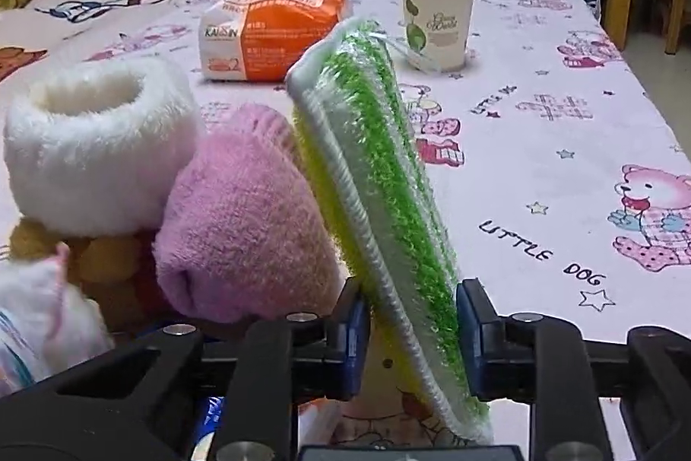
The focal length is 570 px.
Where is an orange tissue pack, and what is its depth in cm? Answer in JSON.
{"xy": [278, 24], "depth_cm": 39.0}
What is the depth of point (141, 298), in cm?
16.0
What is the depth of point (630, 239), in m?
0.244
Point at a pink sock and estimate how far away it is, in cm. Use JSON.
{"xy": [240, 222], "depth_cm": 13.8}
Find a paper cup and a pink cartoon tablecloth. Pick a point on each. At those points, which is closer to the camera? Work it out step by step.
Paper cup: at (438, 20), depth ≈ 41.8 cm
Pink cartoon tablecloth: at (597, 146), depth ≈ 32.8 cm
Compare the depths: 32.8 < 41.8
Answer: pink cartoon tablecloth
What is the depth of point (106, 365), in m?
0.067
